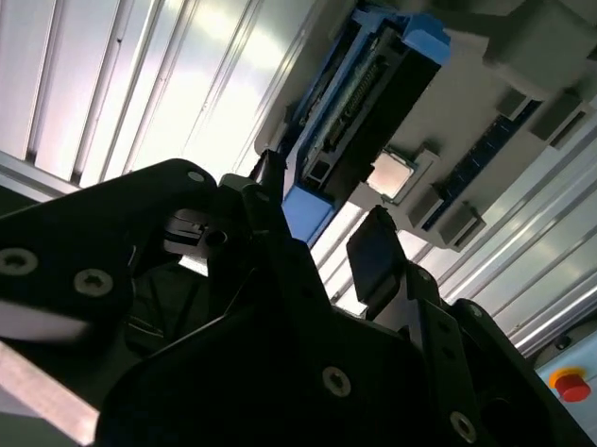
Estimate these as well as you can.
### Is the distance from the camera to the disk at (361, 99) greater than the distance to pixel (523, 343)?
No.

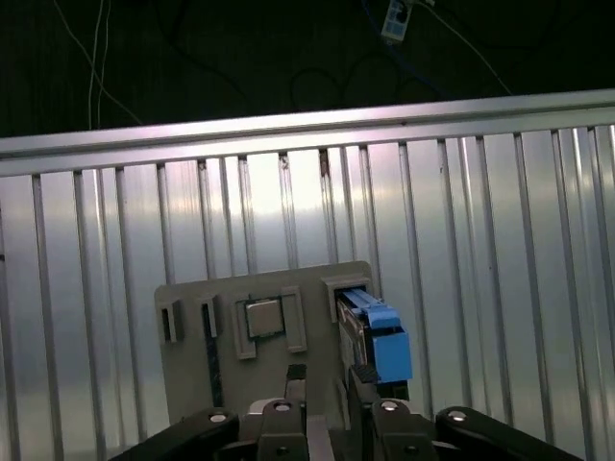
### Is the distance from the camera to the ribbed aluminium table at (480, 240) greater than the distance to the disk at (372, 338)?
Yes.

